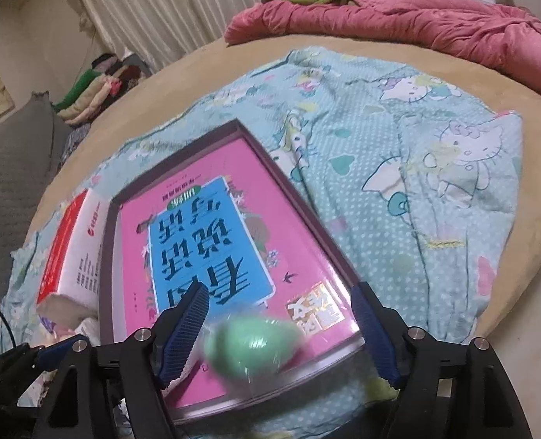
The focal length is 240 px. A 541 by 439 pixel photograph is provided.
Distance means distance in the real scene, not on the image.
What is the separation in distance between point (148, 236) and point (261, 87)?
0.35 m

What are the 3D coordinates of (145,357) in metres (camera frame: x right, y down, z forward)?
(-0.042, 0.046, 0.063)

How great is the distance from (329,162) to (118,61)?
8.960ft

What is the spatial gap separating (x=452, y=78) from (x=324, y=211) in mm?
345

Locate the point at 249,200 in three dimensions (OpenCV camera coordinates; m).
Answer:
(-0.021, -0.019, 0.247)

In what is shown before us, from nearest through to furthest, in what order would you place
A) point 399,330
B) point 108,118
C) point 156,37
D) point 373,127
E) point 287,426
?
point 399,330, point 287,426, point 373,127, point 108,118, point 156,37

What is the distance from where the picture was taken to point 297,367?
0.13 meters

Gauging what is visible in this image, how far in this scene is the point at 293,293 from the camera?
6.87 inches

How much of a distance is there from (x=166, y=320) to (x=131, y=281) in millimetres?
196

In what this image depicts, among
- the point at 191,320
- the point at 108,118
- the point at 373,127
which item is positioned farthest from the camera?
the point at 108,118

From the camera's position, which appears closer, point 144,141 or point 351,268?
point 351,268

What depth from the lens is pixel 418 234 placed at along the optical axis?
0.16 metres

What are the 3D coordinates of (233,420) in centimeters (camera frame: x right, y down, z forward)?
(-3.0, 15.1, 13.3)

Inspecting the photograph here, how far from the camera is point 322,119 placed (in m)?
0.28

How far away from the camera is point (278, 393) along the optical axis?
116 millimetres

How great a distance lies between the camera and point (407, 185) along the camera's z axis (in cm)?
18.7

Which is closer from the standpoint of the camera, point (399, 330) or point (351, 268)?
point (399, 330)

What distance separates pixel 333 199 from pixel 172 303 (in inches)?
6.93

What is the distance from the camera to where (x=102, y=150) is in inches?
25.14

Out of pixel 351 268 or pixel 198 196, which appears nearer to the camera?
pixel 351 268

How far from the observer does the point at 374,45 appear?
0.43 meters

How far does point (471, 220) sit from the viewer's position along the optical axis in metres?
0.14

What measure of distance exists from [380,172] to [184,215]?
8.49 inches
